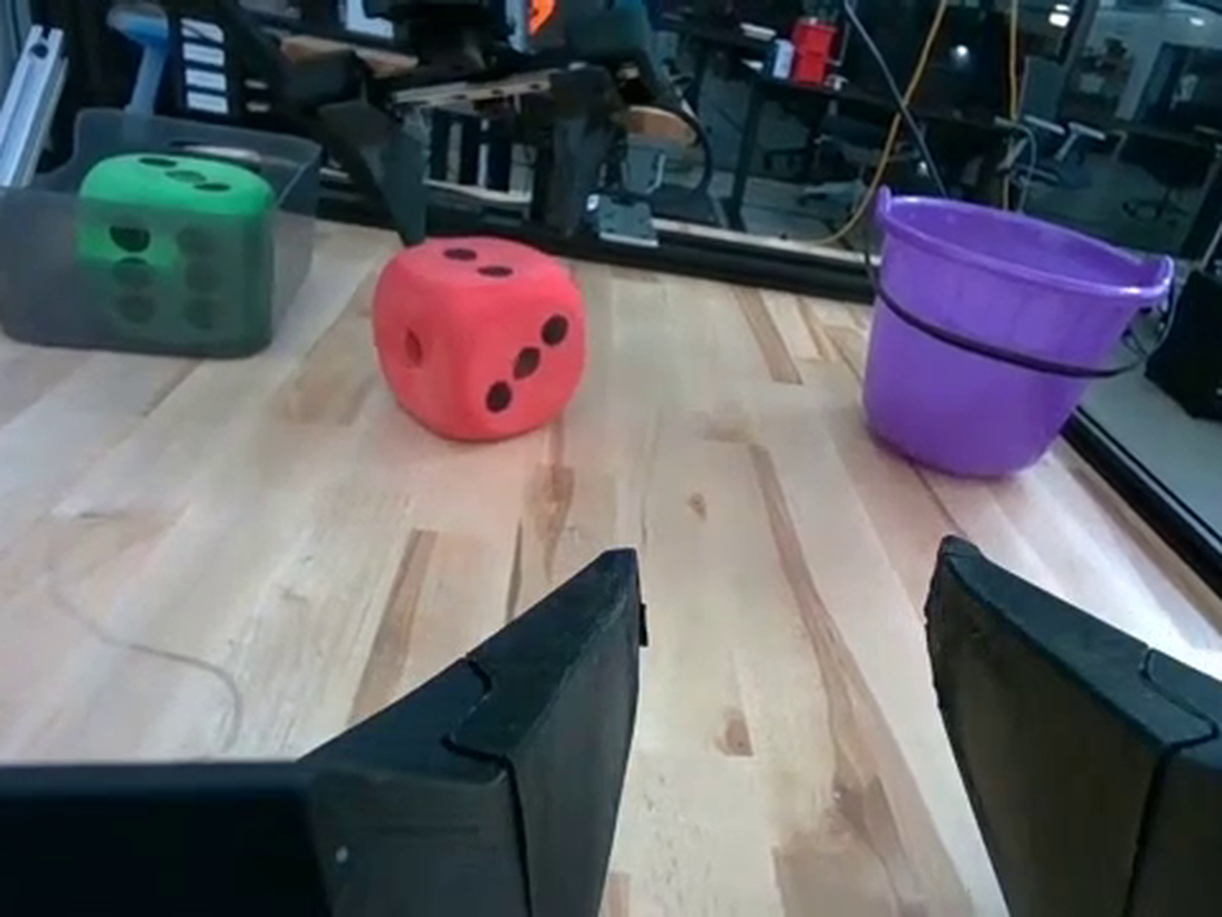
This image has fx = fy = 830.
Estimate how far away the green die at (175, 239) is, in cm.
43.9
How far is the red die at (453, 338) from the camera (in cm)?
40.1
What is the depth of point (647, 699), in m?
0.296
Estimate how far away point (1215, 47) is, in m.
4.156
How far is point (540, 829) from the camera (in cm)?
6.4
